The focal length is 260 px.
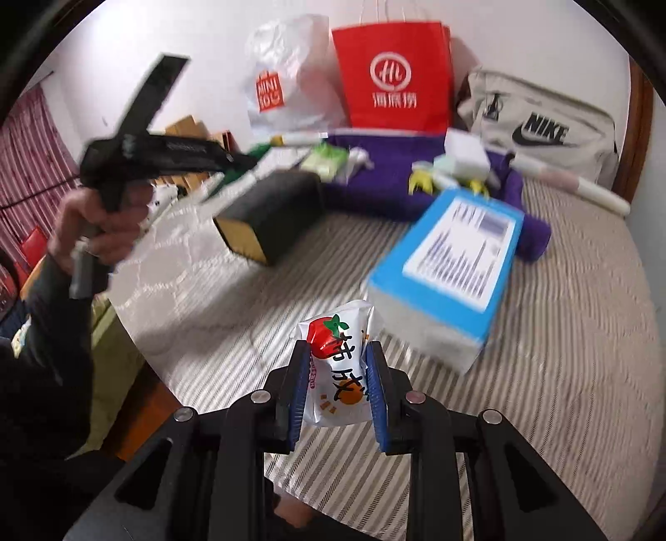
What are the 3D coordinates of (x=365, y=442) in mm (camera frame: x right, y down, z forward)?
(20, 115, 159)

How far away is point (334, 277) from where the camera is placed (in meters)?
0.262

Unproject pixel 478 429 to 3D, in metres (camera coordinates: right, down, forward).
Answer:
(0.044, 0.046, 0.062)

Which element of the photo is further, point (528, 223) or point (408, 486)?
point (528, 223)

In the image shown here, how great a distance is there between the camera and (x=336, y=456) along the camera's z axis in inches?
6.11

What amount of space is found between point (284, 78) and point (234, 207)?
387mm

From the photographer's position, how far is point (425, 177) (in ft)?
0.950

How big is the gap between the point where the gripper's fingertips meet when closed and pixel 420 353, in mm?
95

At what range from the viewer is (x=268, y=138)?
1.808ft

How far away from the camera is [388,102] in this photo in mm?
433

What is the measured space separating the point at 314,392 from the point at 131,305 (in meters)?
0.353

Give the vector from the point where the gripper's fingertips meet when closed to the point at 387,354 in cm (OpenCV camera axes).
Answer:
(3.9, 2.1, 7.2)

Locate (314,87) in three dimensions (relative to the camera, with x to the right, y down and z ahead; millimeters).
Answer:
(-54, -432, 444)

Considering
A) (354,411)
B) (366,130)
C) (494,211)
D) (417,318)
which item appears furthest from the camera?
(366,130)

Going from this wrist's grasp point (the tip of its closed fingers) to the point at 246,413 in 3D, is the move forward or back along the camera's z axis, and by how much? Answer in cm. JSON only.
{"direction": "back", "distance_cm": 6.2}

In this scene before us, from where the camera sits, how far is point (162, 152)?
5.55 inches

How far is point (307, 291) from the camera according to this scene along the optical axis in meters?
0.256

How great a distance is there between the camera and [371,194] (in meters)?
0.293

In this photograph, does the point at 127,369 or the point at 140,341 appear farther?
the point at 127,369

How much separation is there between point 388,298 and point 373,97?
1.602ft

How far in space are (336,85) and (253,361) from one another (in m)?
0.609

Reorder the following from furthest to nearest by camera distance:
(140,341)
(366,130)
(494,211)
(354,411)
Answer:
1. (366,130)
2. (140,341)
3. (494,211)
4. (354,411)

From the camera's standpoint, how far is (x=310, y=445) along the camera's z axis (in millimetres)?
162

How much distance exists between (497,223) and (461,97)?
1.407 ft

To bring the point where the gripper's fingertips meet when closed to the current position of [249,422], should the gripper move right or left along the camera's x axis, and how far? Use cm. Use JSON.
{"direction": "left", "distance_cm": 2.7}

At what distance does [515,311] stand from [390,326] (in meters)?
0.127

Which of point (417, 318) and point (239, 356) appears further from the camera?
point (239, 356)
